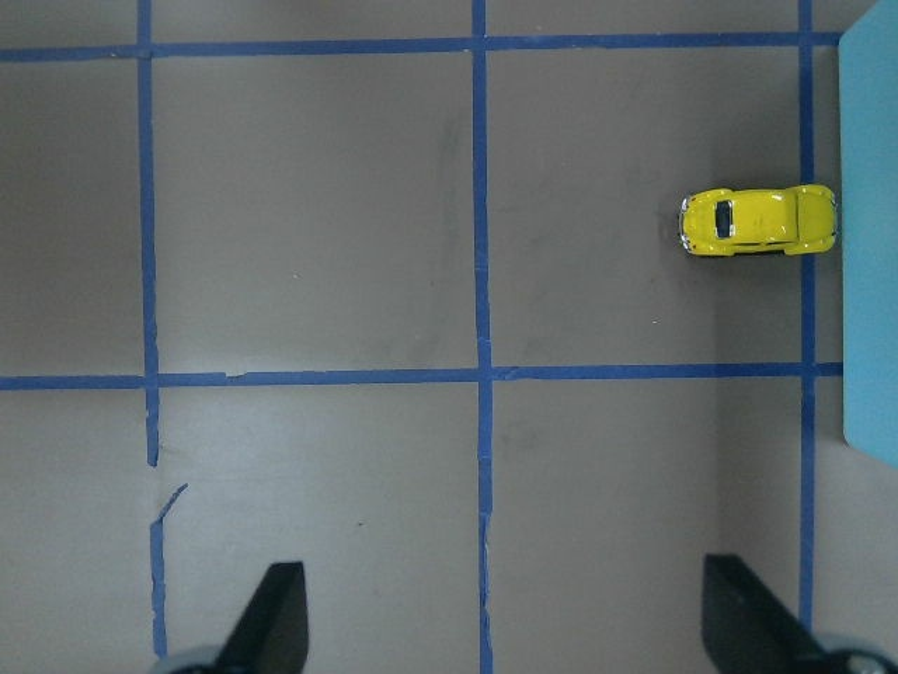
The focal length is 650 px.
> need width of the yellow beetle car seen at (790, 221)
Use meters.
0.043 metres
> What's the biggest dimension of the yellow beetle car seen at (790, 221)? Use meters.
0.106 metres
